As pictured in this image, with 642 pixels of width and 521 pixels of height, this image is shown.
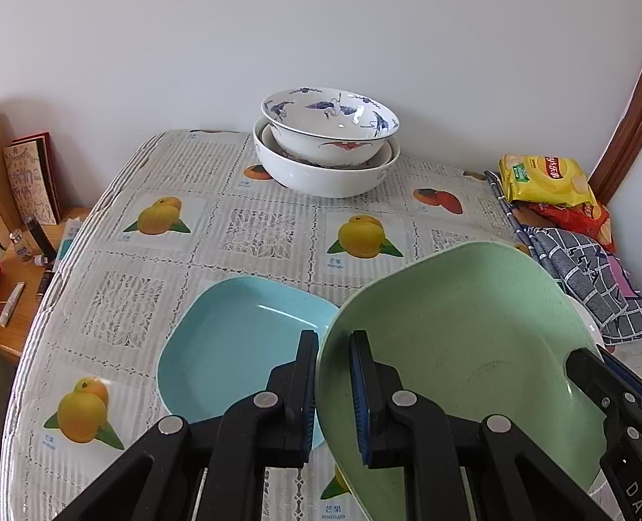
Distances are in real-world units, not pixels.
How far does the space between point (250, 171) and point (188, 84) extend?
0.693 ft

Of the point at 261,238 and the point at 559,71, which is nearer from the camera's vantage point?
the point at 261,238

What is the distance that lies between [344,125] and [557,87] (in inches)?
17.50

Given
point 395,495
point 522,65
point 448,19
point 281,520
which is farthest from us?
point 522,65

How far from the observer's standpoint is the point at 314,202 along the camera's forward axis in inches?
15.61

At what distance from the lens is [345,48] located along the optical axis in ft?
1.305

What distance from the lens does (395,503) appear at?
0.100 m

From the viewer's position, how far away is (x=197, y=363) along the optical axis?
0.231 metres

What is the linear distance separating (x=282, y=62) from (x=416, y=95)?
22.8 cm

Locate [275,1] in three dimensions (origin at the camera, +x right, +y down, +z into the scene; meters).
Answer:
(-0.072, -0.387, 0.338)

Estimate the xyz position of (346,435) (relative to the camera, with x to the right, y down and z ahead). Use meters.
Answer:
(0.010, 0.070, 0.109)

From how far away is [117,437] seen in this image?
0.180 m

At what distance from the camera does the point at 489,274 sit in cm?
14.8

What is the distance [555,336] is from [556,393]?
34mm

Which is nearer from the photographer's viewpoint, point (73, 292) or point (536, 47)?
point (73, 292)

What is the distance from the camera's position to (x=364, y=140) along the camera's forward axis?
32.5 cm

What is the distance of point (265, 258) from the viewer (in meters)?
0.322

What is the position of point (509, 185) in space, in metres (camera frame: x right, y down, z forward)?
(0.317, -0.128, 0.443)

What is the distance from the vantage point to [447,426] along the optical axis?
0.065 metres

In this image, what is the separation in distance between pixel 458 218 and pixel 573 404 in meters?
0.346

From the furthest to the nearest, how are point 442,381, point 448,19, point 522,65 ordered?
1. point 522,65
2. point 448,19
3. point 442,381

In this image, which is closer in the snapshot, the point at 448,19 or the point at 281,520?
the point at 281,520

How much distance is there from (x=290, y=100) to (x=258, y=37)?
126 mm
